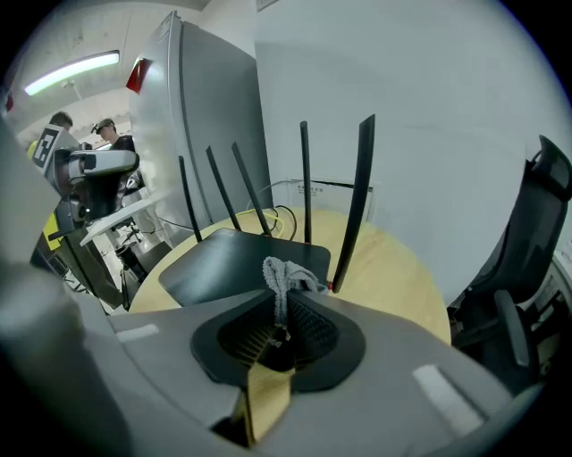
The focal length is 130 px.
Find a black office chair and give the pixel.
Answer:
(527,268)

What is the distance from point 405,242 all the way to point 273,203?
53.5 centimetres

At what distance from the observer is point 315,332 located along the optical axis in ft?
0.218

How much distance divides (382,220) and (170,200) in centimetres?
77.5

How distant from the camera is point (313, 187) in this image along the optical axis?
0.452 metres

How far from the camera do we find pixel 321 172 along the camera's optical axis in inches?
16.64

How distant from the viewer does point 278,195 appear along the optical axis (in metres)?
0.574

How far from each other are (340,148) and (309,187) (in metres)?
0.267

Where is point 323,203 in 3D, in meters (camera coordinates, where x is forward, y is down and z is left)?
(0.445, -0.072, -0.129)

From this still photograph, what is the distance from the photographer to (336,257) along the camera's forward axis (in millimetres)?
246

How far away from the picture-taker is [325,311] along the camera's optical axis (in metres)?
0.067

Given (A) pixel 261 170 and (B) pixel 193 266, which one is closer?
(B) pixel 193 266

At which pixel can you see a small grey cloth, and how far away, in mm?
(284, 274), 105 mm

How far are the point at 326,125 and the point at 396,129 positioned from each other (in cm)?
19.4

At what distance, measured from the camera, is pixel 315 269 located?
0.174 m

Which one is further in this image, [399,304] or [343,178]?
[343,178]

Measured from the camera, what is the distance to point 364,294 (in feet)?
0.566

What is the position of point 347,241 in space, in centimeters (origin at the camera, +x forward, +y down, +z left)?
(13.0, 1.7, -6.4)

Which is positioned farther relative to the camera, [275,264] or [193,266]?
[193,266]
